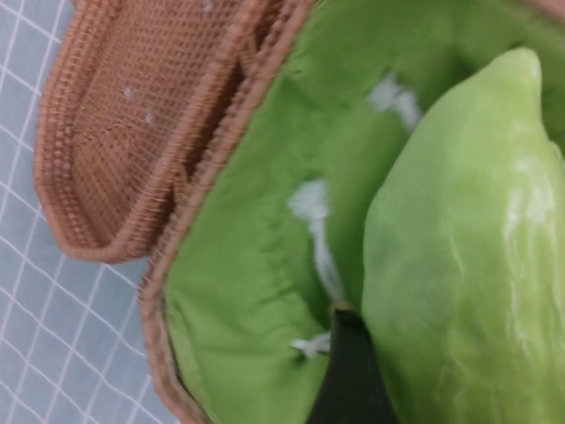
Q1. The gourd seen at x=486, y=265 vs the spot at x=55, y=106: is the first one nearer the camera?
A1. Yes

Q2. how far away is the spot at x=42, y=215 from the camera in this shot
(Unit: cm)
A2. 46.3 cm

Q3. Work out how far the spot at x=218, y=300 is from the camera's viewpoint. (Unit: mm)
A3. 272 mm

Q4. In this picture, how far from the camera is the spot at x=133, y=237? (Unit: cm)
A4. 30.5 cm

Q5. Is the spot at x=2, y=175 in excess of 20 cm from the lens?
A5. Yes

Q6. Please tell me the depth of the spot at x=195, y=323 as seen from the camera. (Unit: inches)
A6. 10.4 in

